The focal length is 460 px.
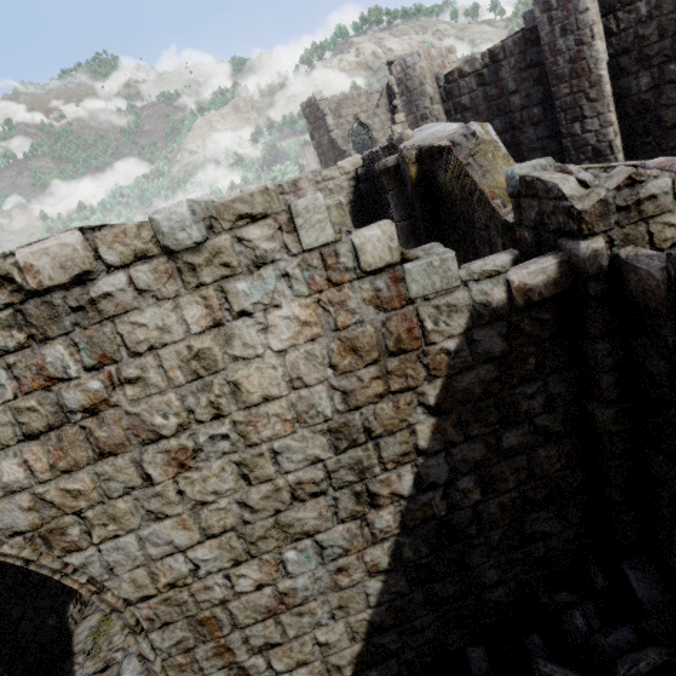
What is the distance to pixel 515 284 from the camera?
178 inches

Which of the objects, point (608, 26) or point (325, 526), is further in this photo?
point (608, 26)

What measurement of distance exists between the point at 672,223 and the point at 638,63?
8.51 m

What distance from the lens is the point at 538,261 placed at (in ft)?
14.8

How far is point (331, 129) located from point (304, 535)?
71.4 ft

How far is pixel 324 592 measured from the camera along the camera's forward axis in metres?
5.46

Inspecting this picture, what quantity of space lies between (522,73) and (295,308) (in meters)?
11.5

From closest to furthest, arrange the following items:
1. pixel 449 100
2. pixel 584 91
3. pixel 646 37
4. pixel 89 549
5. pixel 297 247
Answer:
pixel 297 247
pixel 89 549
pixel 646 37
pixel 584 91
pixel 449 100

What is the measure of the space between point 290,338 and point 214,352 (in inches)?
28.8

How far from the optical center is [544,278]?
4503 mm

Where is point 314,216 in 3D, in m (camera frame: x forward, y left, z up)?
(4.18, 0.21, 1.15)

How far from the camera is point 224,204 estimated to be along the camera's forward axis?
4.58m

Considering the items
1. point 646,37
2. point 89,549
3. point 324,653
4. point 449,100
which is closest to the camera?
point 89,549

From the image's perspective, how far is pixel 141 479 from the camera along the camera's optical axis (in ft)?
15.5

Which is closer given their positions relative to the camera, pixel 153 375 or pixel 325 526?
pixel 153 375

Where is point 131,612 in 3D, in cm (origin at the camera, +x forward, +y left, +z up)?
(521, 218, -290)

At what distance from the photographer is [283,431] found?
188 inches

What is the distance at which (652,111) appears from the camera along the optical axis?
10.0 m

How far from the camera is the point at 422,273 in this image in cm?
443

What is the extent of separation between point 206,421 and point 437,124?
7431mm

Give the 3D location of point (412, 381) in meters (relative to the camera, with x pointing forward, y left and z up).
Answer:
(4.78, -0.79, -0.44)

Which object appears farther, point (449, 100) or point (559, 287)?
point (449, 100)

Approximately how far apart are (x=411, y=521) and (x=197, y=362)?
297 cm
